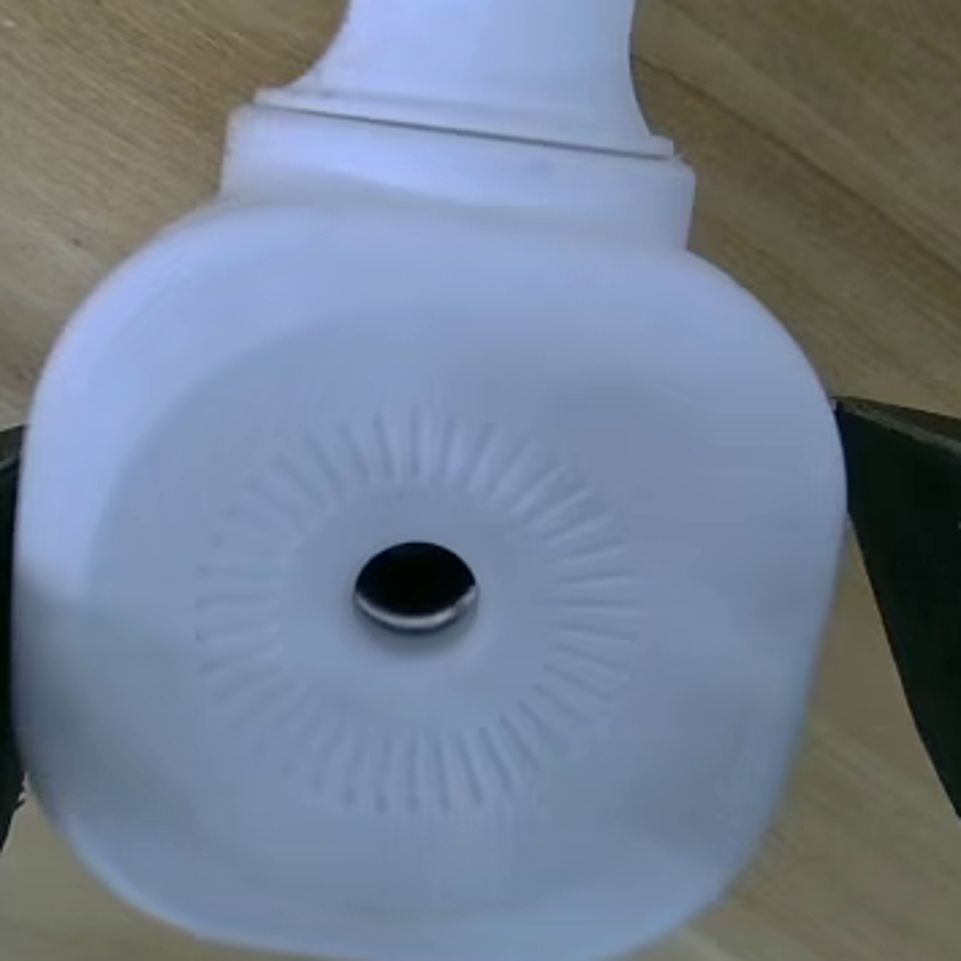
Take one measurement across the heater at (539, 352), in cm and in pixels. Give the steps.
Physical size ≈ 5.1 cm
Endpoints: (78, 316), (814, 375)
Apparent size = √((814 - 78)² + (375 - 316)²) = 738 px
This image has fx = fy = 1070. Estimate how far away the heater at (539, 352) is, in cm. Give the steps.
Depth = focal length × physical size / apparent size = 1070 × 5.1 / 738 = 7.4 cm
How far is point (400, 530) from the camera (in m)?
0.074
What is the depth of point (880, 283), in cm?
11.5
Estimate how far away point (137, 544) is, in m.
0.071
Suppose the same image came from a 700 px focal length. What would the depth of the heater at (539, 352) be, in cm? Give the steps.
Depth = focal length × physical size / apparent size = 700 × 5.1 / 738 = 4.8 cm
